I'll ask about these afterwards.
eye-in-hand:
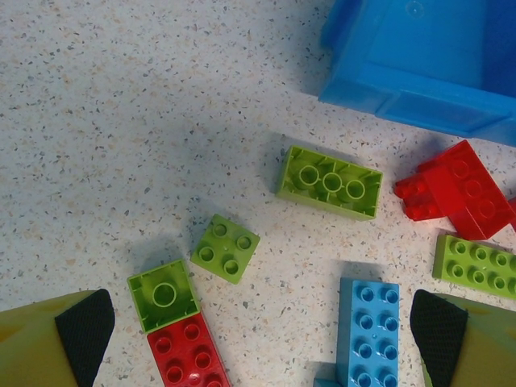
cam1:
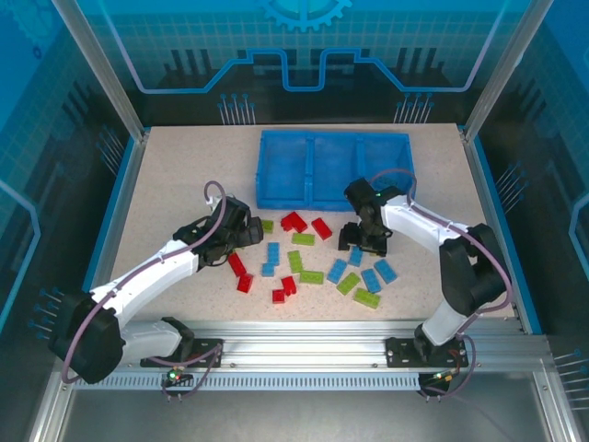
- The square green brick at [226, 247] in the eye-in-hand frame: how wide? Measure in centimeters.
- That'd be about 3.1 cm.
